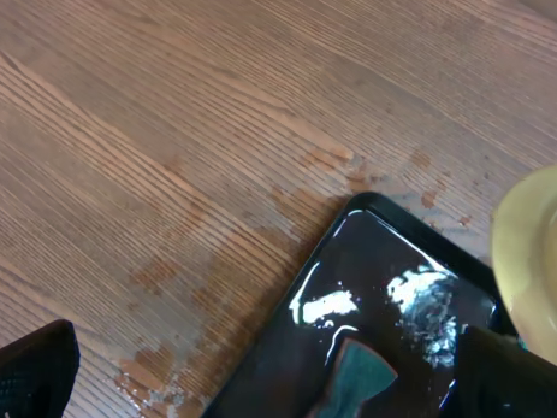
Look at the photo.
<question>When listing objects in order starting from the image's right edge, does the teal sponge at pixel (359, 375) come after or before the gripper?</question>
<answer>before</answer>
<question>Facing the lens head-on, would the black tray at pixel (374, 287) be off to your right or left?</question>
<answer>left</answer>
